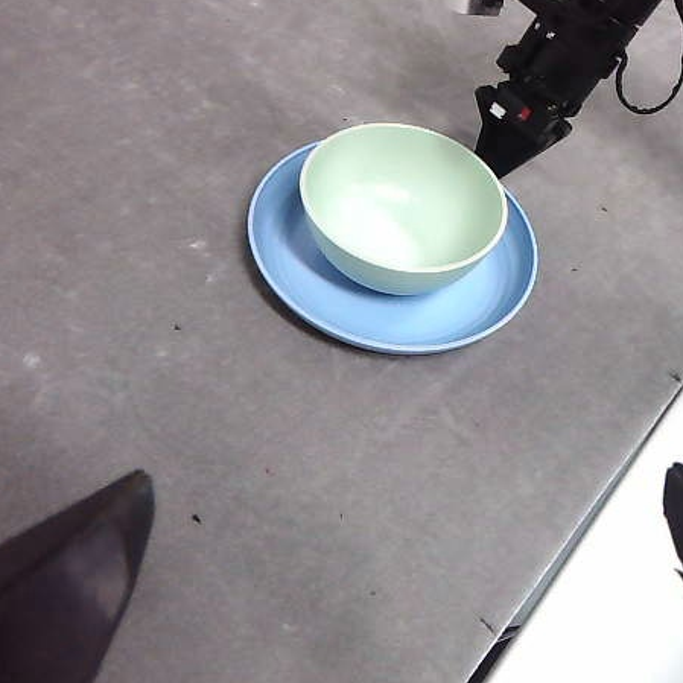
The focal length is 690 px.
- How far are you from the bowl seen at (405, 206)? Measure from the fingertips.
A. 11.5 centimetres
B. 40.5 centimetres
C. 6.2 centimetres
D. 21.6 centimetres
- B
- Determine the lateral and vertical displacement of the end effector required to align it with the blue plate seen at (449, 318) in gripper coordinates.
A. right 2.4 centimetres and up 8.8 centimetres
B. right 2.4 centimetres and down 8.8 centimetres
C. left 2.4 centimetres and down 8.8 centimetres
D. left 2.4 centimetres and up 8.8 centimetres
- B
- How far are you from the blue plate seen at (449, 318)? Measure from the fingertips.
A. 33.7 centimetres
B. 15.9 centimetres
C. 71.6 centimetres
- A
